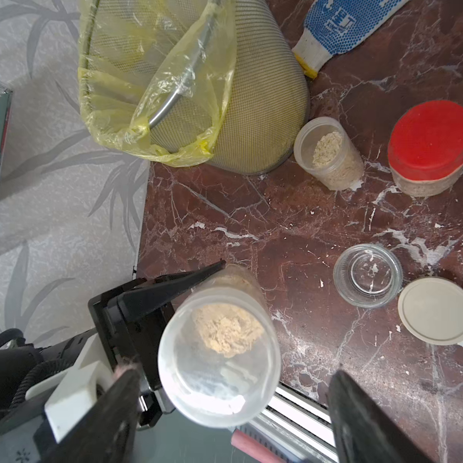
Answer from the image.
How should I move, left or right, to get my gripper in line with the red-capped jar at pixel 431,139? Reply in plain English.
The lateral correction needed for the red-capped jar at pixel 431,139 is to the right.
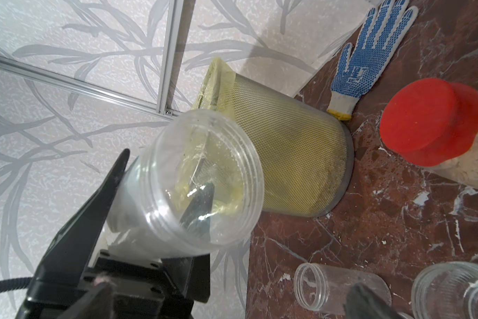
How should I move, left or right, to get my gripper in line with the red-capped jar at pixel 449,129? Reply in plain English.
The lateral correction needed for the red-capped jar at pixel 449,129 is to the right.
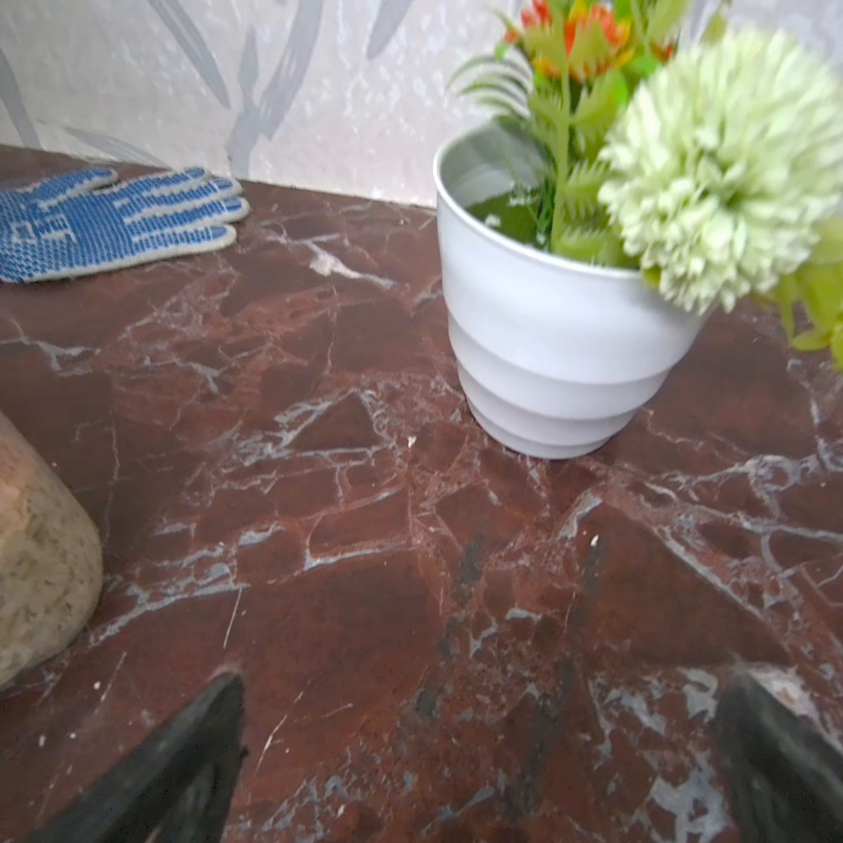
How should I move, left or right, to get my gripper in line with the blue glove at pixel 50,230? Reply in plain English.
The lateral correction needed for the blue glove at pixel 50,230 is to the left.
